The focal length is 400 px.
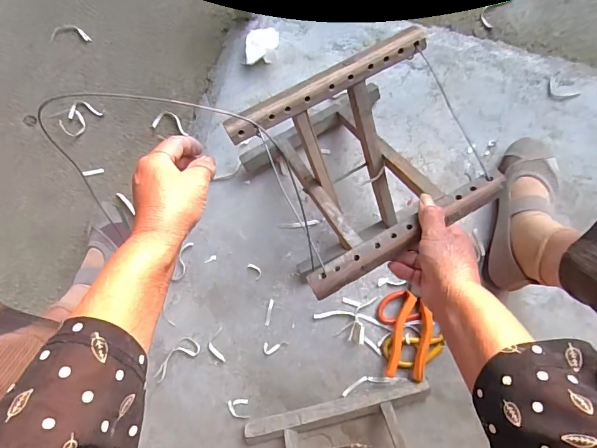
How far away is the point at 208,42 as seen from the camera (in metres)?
0.695

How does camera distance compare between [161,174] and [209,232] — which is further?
[209,232]

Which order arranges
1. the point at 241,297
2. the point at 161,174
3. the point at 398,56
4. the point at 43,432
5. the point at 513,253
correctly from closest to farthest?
1. the point at 43,432
2. the point at 161,174
3. the point at 398,56
4. the point at 513,253
5. the point at 241,297

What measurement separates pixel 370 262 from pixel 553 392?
0.682 ft

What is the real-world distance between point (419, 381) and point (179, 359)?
0.378 meters

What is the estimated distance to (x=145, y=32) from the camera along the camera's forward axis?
706 millimetres

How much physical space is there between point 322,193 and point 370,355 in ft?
0.949

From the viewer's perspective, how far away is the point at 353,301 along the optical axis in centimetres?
65.4

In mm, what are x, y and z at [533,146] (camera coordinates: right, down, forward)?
(349, -116, 620)

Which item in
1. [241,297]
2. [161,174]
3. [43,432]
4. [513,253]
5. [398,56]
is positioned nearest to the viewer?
[43,432]

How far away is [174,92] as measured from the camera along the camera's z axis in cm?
70.5

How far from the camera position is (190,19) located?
0.698 metres

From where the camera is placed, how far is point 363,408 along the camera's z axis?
2.108 feet

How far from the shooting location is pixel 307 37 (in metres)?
0.670

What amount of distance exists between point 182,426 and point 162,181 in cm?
47.7

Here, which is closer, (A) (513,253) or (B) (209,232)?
(A) (513,253)

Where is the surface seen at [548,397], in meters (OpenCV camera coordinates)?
(0.167, 0.116, 0.280)

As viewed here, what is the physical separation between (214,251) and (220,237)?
2.6 centimetres

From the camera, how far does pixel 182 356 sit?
0.646 m

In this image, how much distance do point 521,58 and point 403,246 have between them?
441mm

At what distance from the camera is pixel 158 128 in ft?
2.271

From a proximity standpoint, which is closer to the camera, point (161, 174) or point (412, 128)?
point (161, 174)

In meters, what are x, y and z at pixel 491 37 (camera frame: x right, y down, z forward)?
(0.324, -0.313, 0.696)
